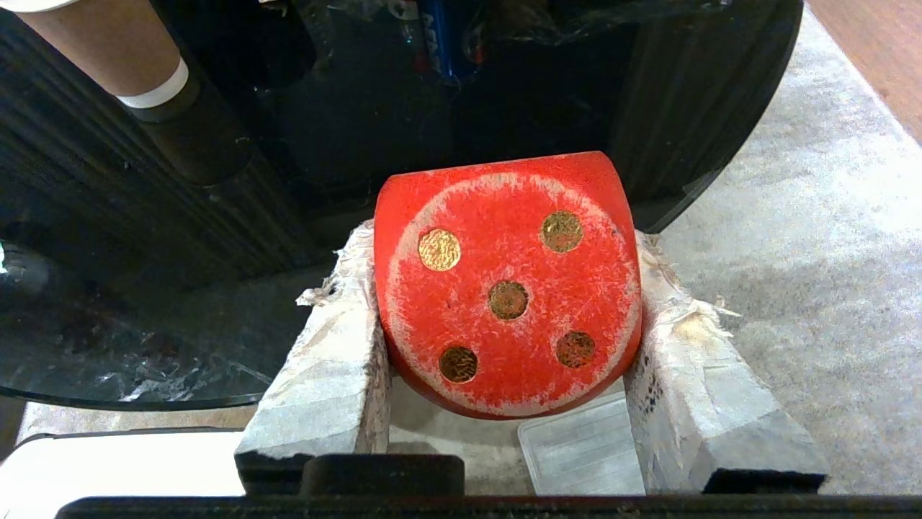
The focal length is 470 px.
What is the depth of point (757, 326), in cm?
67.0
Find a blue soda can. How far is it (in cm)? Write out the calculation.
Pixel: (452, 24)
Opposite edges: (426, 41), (484, 41)
Span in the image = 484 − 426 = 58 px
Actual span ≈ 4.8 cm
Distance = focal length × actual span / span in the image = 470 × 4.8 / 58 = 38.9 cm
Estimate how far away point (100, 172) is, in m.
0.343
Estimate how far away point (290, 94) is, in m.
0.364
